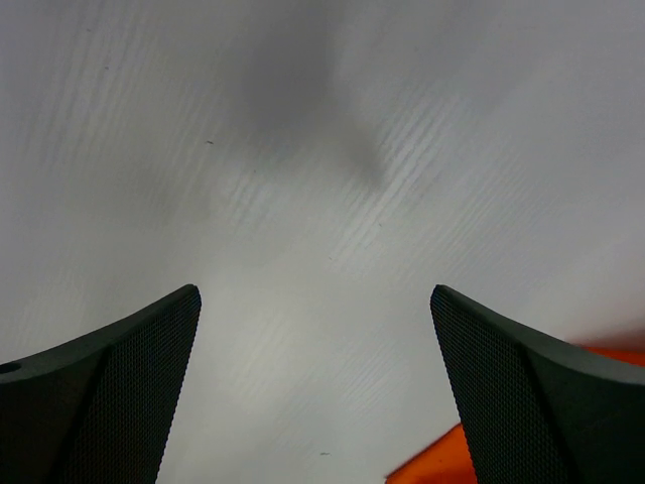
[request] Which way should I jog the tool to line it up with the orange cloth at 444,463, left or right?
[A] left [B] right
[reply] [B]
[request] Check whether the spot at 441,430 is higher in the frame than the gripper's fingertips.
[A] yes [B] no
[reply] [B]
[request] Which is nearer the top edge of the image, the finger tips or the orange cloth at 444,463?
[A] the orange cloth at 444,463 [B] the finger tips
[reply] [B]
